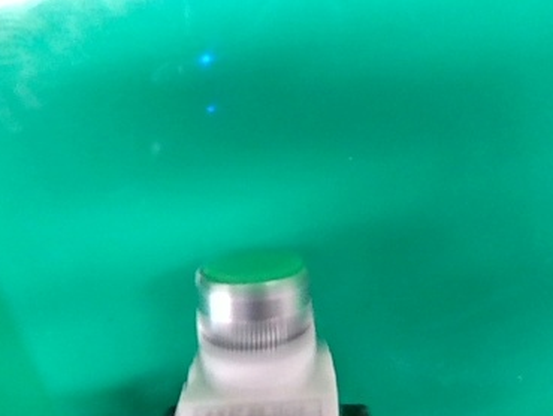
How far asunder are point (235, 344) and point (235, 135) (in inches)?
1.96

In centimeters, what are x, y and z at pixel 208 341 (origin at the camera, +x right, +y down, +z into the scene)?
(-1.6, 3.2, 13.6)

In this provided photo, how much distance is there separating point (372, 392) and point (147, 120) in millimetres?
99

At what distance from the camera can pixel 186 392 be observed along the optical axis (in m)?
0.141

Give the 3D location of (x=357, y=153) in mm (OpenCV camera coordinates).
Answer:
(21, -13, 145)

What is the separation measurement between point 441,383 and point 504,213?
0.054 meters

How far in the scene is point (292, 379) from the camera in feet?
0.448

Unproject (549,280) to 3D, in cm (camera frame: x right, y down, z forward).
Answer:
(7.7, 2.0, 15.9)

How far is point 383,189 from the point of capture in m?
0.148

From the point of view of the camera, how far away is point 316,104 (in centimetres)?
14.1

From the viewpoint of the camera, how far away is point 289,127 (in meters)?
0.142

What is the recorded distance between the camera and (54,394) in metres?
0.159

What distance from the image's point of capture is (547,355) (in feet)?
0.544

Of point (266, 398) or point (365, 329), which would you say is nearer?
point (266, 398)

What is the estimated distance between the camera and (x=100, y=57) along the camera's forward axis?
13.5cm

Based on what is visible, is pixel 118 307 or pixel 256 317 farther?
pixel 118 307

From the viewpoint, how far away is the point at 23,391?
0.502 ft

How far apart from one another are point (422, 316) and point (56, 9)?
11.9 centimetres

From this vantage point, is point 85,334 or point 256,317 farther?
point 85,334

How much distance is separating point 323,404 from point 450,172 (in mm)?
66
